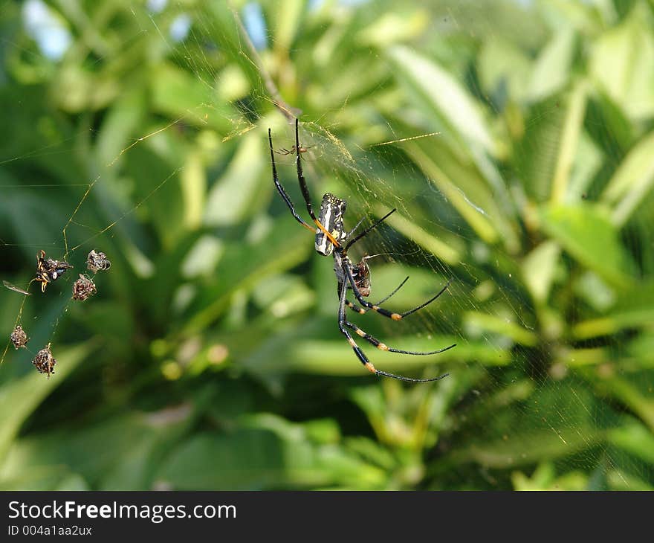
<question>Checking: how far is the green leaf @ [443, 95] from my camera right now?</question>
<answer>591 millimeters</answer>
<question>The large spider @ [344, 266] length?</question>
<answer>118 millimeters</answer>
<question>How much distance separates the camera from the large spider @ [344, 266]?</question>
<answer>422 millimeters</answer>
